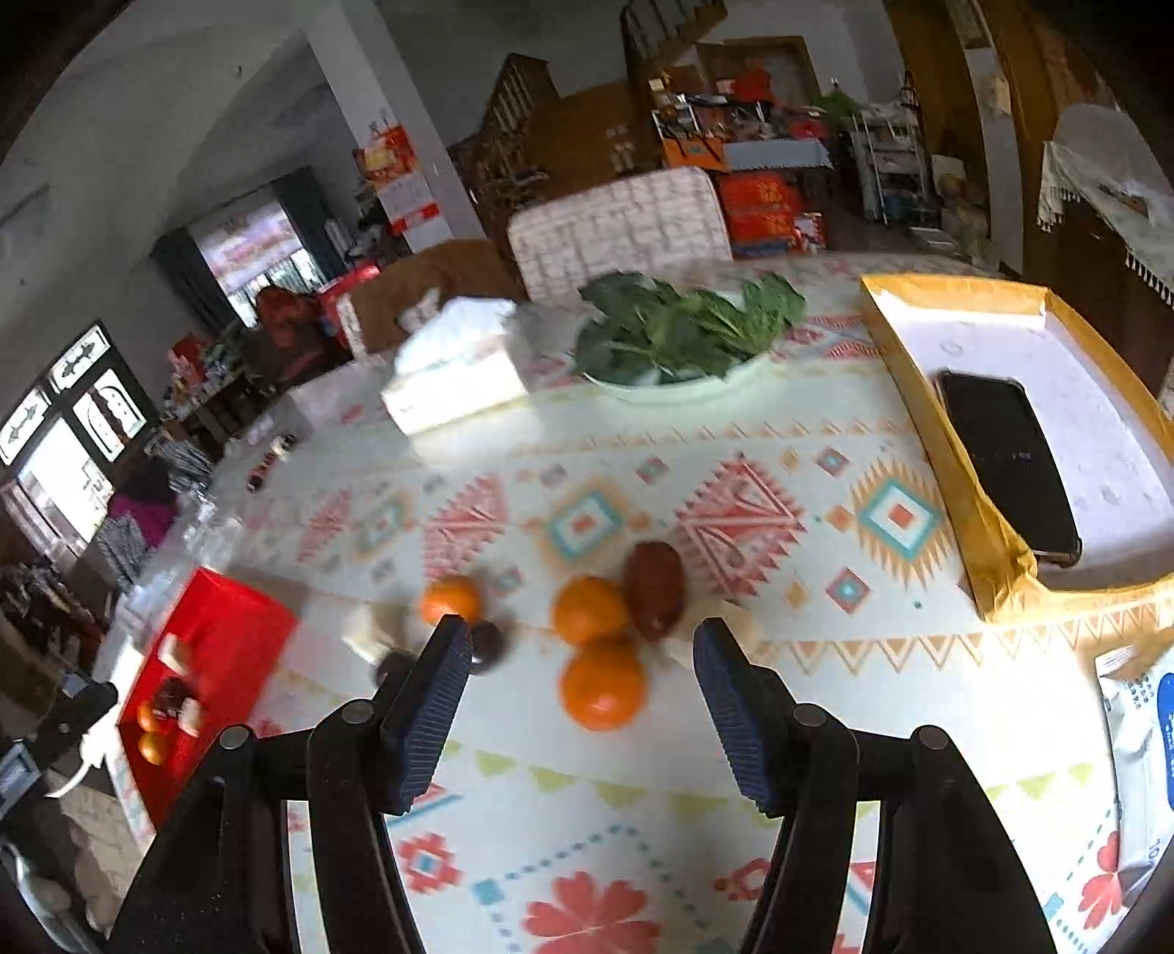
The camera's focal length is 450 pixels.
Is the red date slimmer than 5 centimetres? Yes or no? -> yes
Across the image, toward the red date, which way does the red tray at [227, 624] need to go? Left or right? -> right
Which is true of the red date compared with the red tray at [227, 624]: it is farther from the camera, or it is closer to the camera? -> closer
